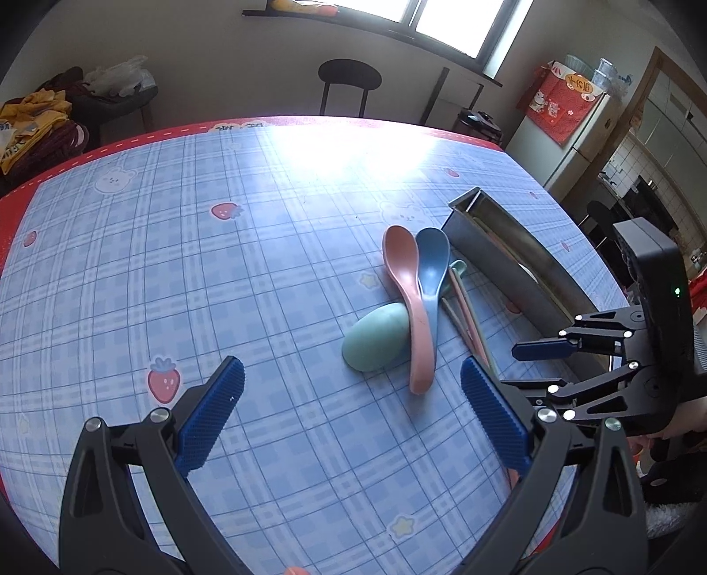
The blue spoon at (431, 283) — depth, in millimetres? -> Depth: 221 mm.
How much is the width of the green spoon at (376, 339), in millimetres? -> Approximately 35 mm.
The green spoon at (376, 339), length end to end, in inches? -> It's 2.0 in long.
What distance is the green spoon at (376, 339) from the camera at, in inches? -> Estimated at 7.0 in.
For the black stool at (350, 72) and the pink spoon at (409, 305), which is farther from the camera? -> The black stool sits farther back.
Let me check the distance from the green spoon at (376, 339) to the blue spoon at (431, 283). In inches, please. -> Approximately 2.9 in.
